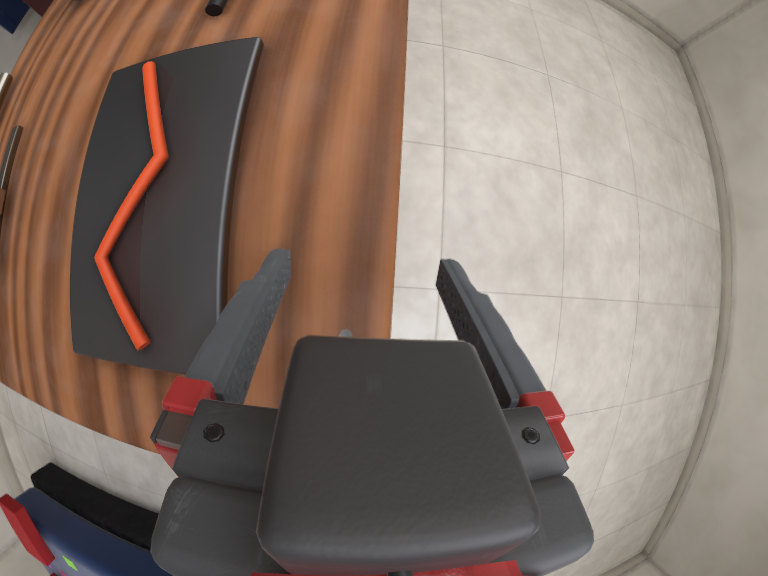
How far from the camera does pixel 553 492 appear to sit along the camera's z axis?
0.147 feet

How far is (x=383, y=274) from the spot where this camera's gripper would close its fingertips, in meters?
0.035

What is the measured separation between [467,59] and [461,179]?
566 mm

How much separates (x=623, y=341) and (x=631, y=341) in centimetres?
6.4

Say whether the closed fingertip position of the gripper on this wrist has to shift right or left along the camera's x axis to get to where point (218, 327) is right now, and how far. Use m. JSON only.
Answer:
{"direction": "left", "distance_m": 0.046}

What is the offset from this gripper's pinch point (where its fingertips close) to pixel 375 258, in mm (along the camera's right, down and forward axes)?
(5, -8, 32)

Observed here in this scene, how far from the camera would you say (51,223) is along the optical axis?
0.170 m

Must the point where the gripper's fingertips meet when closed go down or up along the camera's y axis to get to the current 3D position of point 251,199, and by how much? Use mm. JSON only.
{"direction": "up", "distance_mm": 48}

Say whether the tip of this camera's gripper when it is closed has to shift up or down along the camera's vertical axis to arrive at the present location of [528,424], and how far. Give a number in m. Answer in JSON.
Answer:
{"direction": "down", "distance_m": 0.043}

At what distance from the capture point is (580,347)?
107.4cm

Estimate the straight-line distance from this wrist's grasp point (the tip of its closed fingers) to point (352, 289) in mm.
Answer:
35

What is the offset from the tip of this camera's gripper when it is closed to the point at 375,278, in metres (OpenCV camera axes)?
(0.005, 0.005, 0.032)

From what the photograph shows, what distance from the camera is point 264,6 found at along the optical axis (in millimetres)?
185

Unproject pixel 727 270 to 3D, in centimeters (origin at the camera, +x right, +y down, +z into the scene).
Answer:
(228.0, -11.6, 114.7)

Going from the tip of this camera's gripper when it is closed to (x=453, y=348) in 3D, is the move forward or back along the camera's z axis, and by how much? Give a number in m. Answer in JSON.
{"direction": "back", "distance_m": 0.118}

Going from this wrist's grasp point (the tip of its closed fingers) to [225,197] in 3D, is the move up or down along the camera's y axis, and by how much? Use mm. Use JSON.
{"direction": "up", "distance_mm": 47}

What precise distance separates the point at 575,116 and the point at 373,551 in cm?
155.6

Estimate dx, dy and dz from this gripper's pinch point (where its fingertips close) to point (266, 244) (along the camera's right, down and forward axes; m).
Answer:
(-0.067, -0.017, 0.025)

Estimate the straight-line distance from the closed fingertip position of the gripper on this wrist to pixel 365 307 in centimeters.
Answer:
4.0

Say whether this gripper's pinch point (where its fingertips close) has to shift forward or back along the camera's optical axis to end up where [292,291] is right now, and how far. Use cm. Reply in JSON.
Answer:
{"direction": "forward", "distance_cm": 2.7}
